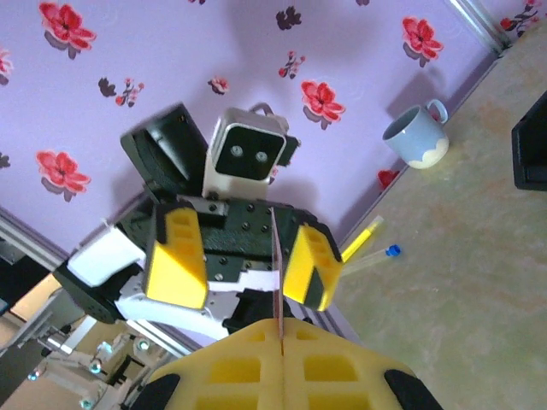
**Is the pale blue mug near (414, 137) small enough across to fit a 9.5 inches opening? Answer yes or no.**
yes

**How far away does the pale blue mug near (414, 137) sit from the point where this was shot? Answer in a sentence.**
Seen from the camera, the pale blue mug near (414, 137) lies at a depth of 593 millimeters.

